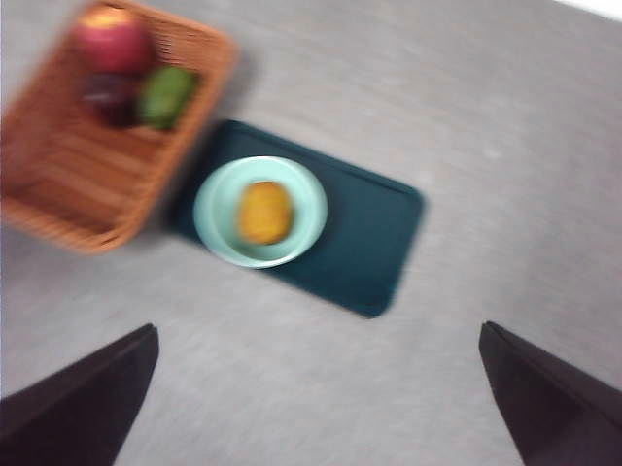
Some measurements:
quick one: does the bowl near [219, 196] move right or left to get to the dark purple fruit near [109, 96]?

left

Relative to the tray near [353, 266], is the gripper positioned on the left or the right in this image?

left

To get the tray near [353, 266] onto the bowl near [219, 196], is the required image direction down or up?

up

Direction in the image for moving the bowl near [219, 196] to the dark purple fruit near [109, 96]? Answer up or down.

up

